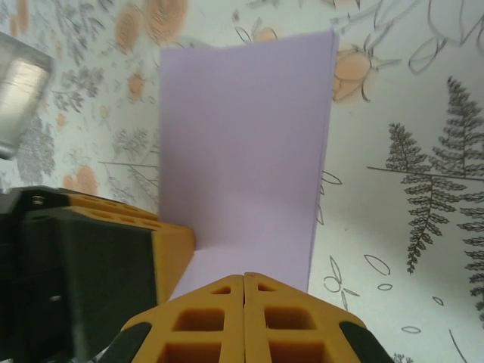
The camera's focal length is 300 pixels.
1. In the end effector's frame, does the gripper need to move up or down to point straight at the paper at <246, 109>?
Up.
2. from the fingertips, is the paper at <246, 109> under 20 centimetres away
Yes.
